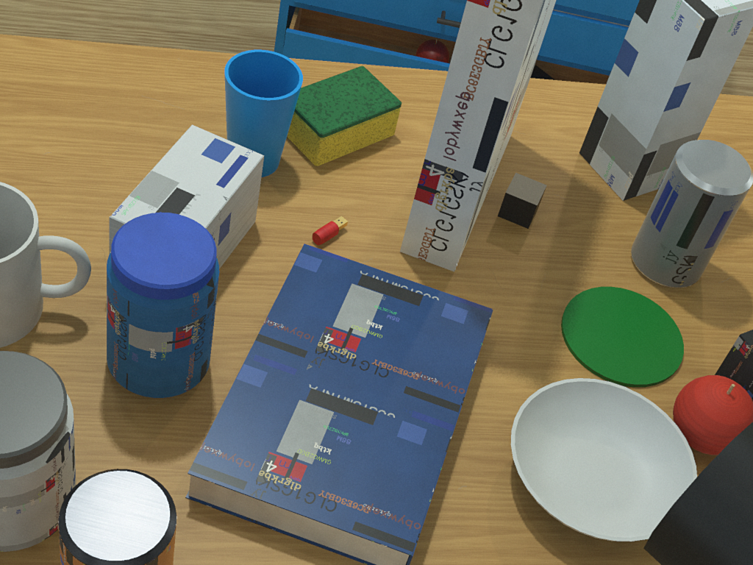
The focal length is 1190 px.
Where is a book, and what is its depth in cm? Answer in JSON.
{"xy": [343, 410], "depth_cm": 86.2}
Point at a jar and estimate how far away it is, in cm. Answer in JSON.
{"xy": [161, 304], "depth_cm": 79.9}
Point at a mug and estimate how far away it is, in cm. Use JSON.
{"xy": [26, 266], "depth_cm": 84.9}
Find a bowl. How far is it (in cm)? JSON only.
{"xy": [601, 457], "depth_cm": 90.7}
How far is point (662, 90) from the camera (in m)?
1.025
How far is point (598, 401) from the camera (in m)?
0.926
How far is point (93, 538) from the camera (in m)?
0.664
